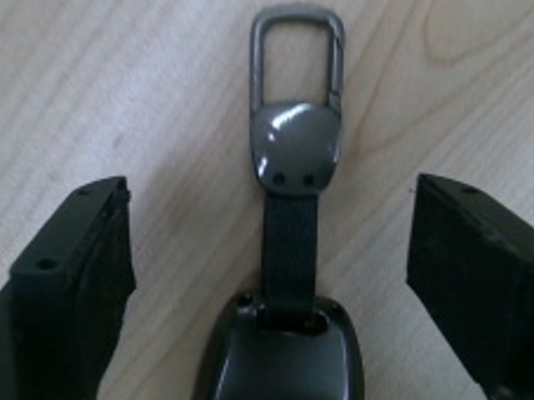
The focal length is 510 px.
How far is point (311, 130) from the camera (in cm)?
11.7
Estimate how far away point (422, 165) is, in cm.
12.4
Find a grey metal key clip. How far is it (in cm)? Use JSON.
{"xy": [292, 125], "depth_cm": 11.7}
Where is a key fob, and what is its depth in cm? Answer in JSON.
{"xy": [278, 391], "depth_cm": 11.9}
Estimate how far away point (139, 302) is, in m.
0.132
